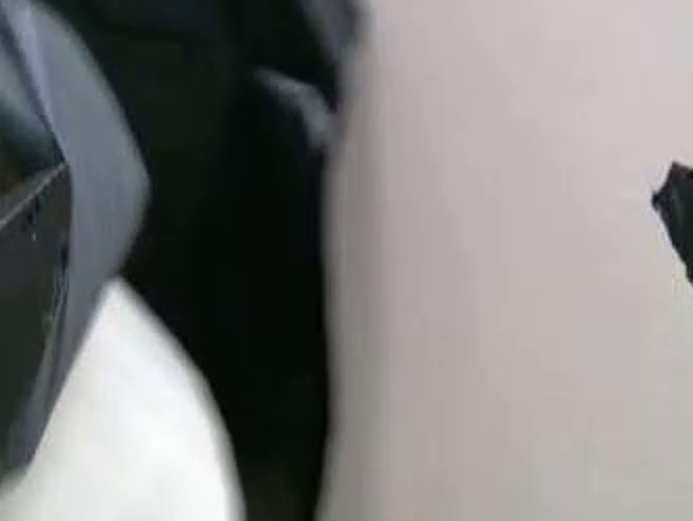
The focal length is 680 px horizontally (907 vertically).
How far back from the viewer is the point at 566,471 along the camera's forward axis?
0.366 meters

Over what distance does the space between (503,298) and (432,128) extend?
0.076 m

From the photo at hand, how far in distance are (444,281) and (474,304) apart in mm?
18

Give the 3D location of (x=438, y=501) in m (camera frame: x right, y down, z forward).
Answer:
(0.049, 0.098, 0.388)

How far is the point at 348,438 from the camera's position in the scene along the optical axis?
0.399m

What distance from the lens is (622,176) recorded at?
1.122ft

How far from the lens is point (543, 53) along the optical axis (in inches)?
13.58

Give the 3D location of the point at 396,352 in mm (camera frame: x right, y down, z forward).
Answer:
(27, 37, 385)

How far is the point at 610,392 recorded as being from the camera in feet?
1.167

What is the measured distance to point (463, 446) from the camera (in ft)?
1.247

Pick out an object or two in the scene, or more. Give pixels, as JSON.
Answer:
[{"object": "trash bin", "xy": [158, 499]}]

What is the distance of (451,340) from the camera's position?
375 mm

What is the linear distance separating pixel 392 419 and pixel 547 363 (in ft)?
0.284

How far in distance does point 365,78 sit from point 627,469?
0.201 m

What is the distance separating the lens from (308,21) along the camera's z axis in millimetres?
314
